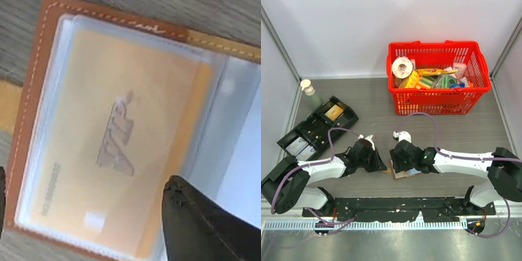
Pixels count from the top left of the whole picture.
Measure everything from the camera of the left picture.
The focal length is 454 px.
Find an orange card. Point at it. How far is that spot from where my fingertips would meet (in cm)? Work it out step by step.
Where the fingertips would meet: at (81, 184), depth: about 14.9 cm
Orange card: at (117, 143), depth: about 18.1 cm
Forward = object depth - fingertip depth = 18.1 - 14.9 = 3.2 cm
Right of the fingertips: about 1.4 cm
Down from the fingertips: about -1.2 cm
Distance = sqrt(forward^2 + right^2 + down^2) = sqrt(3.2^2 + 1.4^2 + (-1.2)^2) = 3.7 cm
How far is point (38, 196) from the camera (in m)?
0.196
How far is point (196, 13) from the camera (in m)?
0.170
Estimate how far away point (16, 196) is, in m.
0.199
